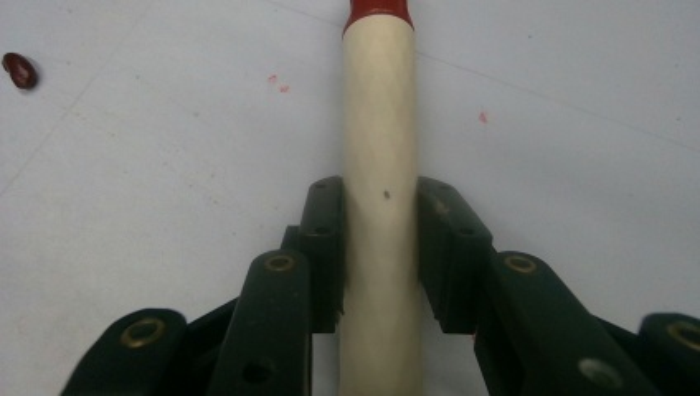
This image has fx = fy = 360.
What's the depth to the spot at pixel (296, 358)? 50 mm.
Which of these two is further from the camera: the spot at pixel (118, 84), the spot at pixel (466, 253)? The spot at pixel (118, 84).
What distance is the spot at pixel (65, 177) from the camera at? 118 mm.
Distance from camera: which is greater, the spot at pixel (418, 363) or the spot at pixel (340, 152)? The spot at pixel (340, 152).
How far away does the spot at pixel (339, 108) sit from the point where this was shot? 128 mm.
